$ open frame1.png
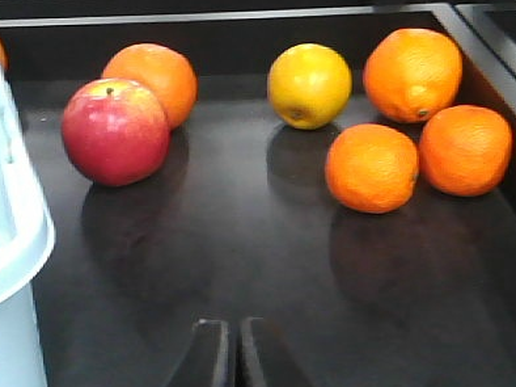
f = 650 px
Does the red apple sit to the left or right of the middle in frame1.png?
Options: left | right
left
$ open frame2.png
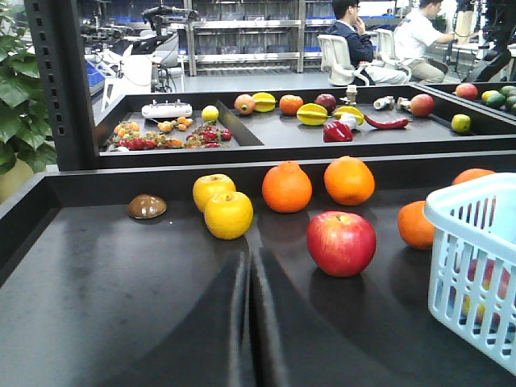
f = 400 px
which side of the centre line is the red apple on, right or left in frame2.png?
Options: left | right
right
